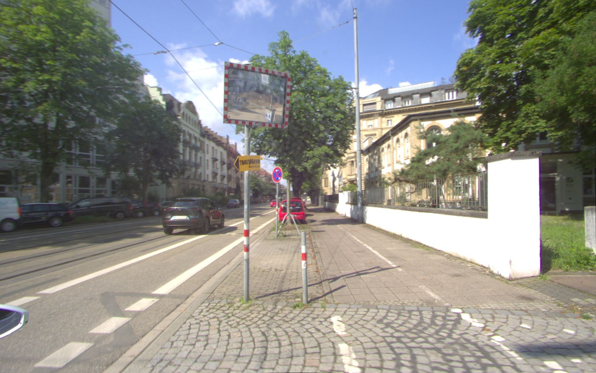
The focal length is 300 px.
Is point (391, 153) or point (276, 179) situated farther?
point (391, 153)

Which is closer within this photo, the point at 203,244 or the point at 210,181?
the point at 203,244

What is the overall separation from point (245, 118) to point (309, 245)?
238 inches

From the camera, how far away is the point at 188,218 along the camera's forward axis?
1199 cm

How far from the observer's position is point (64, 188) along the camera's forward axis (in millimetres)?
30305

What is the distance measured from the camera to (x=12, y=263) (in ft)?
21.8

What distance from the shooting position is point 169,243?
9694 millimetres

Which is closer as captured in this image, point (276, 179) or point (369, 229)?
point (276, 179)

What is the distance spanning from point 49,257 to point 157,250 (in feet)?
7.71

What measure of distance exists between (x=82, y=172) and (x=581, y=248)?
4004 cm

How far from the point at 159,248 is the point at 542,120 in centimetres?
1666

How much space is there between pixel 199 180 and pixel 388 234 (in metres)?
55.2

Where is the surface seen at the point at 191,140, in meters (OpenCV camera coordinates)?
(-21.70, -10.10, 61.88)

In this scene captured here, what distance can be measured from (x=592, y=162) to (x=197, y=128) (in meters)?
62.8

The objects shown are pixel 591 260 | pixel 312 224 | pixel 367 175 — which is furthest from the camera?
pixel 367 175

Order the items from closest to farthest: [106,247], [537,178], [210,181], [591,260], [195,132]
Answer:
[537,178] → [591,260] → [106,247] → [195,132] → [210,181]

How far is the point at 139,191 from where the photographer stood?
131ft

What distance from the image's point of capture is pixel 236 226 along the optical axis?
16287 millimetres

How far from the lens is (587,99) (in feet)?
32.0

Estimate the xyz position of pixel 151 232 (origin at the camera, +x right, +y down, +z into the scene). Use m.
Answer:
(-6.08, 1.63, 12.61)

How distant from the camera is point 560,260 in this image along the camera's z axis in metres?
5.29

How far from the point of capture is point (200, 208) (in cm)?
1252

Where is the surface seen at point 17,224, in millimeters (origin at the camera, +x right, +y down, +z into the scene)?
(-14219, 1570, 15412)
